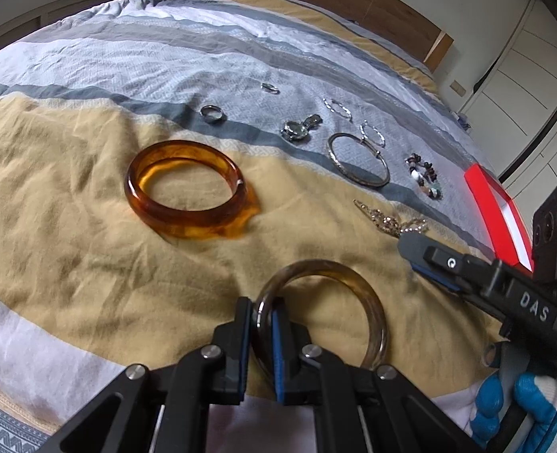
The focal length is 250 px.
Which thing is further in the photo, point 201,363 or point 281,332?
point 281,332

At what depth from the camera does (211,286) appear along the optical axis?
109 millimetres

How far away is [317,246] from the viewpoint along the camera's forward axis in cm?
14.4

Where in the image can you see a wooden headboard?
(344,2)

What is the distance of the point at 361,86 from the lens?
0.41 metres

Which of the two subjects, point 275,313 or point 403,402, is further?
point 275,313

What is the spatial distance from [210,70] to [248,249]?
229mm

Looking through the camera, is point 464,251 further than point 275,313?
Yes

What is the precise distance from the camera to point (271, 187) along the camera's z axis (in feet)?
0.53

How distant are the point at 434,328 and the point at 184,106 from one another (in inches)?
10.50

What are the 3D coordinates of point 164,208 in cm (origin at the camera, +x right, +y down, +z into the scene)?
(-5.7, -0.9, 11.4)

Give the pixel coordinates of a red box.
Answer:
(498, 214)

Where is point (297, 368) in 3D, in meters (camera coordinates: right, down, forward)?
(0.007, 0.047, 0.072)

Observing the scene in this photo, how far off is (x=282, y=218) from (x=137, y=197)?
8.5 centimetres

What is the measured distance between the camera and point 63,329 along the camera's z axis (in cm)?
7.3

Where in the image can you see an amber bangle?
[187,193]

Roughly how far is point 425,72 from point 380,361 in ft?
5.67

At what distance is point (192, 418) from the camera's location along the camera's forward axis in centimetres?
4.5

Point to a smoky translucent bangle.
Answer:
(360,290)

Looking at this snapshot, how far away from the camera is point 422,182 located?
262 millimetres

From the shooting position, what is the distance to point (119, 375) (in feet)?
0.18
